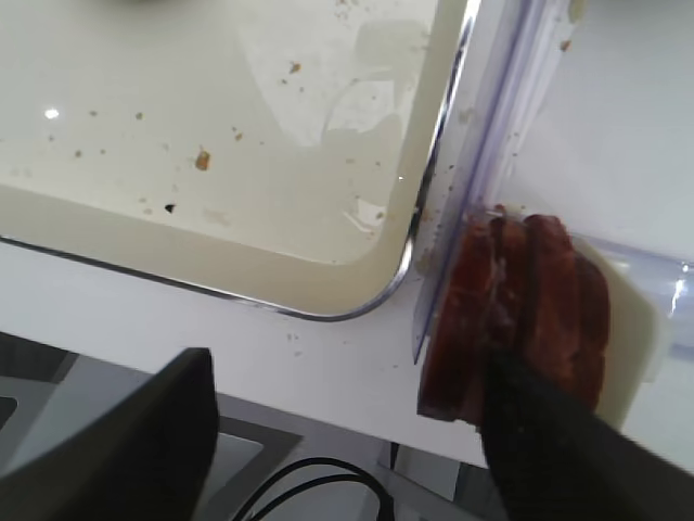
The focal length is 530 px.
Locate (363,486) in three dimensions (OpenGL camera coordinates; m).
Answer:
(0.011, -0.189, -0.416)

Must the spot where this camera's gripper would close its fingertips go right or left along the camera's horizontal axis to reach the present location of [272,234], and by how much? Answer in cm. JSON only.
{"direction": "left", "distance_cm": 2.8}

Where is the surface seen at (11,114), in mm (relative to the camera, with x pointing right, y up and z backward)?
(-123, 47, -195)

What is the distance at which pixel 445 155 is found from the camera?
7.07 inches

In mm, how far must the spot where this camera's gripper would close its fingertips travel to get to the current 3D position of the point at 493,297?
41

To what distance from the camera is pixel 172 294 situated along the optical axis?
213mm

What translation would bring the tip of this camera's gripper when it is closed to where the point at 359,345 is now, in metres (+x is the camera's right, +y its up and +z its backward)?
(0.004, -0.007, -0.090)

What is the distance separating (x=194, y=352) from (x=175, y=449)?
0.075 ft

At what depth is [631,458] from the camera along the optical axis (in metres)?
0.076

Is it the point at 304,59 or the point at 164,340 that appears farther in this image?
the point at 164,340

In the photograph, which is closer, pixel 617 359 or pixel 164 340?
pixel 617 359

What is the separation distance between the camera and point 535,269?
13.2 cm

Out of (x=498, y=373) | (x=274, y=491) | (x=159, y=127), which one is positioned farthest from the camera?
(x=274, y=491)

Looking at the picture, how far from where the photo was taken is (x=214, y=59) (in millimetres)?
178

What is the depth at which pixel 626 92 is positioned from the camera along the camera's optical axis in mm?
165

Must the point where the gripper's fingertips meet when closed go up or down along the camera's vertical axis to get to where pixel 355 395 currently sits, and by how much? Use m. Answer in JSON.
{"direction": "down", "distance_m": 0.029}

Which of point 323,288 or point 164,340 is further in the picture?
point 164,340

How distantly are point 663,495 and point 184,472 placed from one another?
80mm

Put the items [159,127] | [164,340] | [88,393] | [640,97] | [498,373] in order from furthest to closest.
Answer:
[88,393]
[164,340]
[159,127]
[640,97]
[498,373]

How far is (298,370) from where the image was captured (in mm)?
217

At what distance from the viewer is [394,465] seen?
46.1 centimetres

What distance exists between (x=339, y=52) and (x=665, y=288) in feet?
0.446

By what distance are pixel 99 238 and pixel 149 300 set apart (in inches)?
1.42

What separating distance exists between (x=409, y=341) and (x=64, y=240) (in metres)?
0.131

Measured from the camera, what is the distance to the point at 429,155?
0.156 meters

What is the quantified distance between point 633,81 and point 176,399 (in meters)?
0.157

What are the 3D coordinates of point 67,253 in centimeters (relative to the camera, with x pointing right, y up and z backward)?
(-9.7, -0.3, -18.4)
